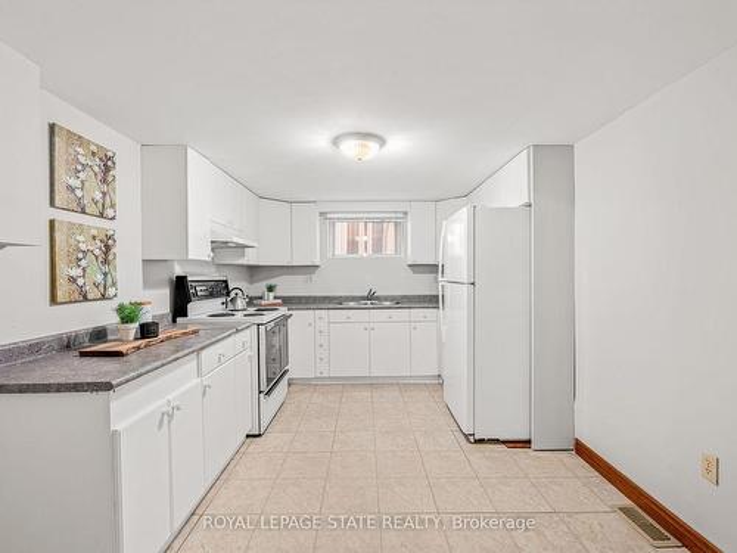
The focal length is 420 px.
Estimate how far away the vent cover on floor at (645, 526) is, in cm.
212.3
